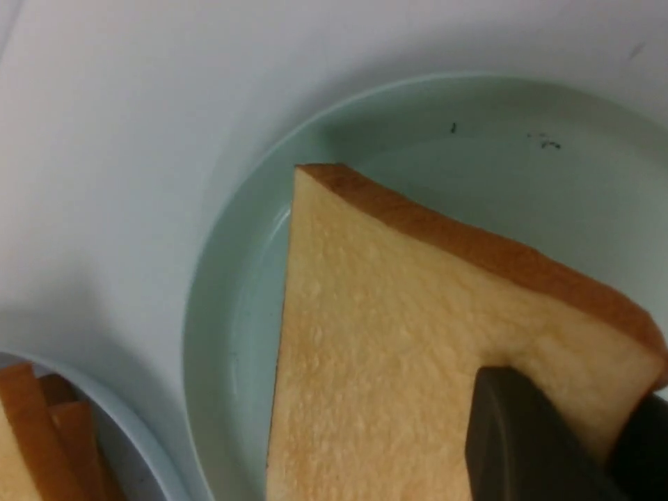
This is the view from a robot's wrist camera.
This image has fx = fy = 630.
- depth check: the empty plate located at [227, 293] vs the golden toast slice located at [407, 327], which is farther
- The empty plate.
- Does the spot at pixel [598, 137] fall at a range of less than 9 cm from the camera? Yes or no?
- No.
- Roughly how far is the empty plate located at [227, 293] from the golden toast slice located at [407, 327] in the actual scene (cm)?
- 10.3 cm.
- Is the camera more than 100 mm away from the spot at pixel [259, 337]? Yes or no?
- Yes.
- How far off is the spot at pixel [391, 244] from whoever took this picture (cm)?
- 14.8 cm.
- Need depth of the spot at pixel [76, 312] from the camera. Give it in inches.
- 10.4 in.
